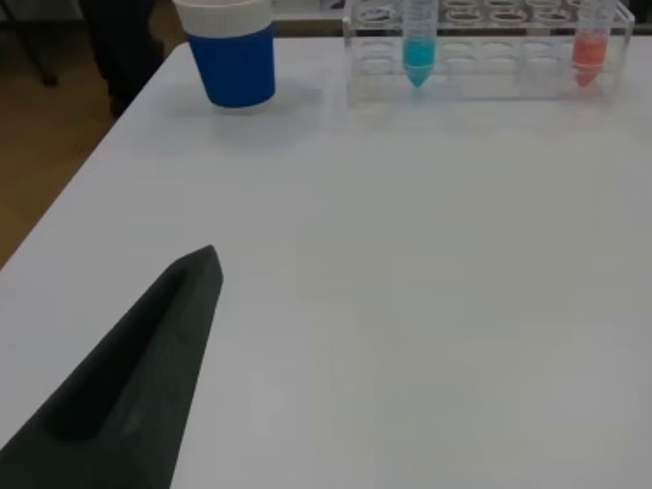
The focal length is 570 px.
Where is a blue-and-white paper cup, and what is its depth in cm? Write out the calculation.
Location: (226, 70)
Edge pixels: (189, 44), (271, 42)
Size in pixels = sqrt((271 - 189)^2 + (44 - 42)^2) = 82 px
Physical size ≈ 6.4 cm
Distance from the camera = focal length * physical size / size in pixels = 570 * 6.4 / 82 = 44.5 cm
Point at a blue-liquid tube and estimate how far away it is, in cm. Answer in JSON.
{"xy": [425, 21], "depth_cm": 46.1}
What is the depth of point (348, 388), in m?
0.275
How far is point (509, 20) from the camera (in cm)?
49.9
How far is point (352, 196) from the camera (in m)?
0.394
